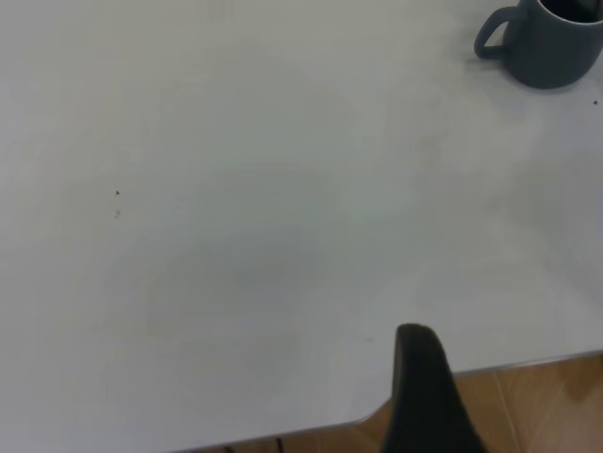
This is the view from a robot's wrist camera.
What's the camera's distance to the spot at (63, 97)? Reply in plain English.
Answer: Maybe 58.5 centimeters.
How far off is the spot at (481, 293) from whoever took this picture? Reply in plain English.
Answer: I'd estimate 49.3 centimeters.
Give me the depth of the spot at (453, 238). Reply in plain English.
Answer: 51.6 centimeters or so.
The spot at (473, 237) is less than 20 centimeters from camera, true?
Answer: No.
